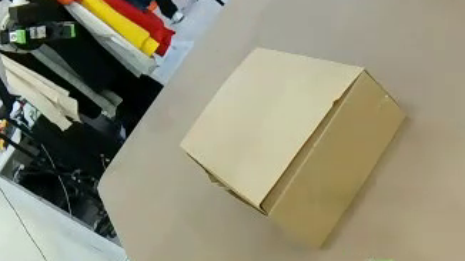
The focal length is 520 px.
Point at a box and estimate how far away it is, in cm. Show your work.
Position in the image: (297, 129)
Edges: (245, 202), (344, 64)
Size in pixels = sqrt((344 - 245)^2 + (202 - 64)^2) = 170 px
Real size: about 18.2 cm
Distance from the camera = focal length * real size / size in pixels = 520 * 18.2 / 170 = 55.7 cm
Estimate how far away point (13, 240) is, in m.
1.979
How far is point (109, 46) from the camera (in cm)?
204.1
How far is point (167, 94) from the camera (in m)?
1.113
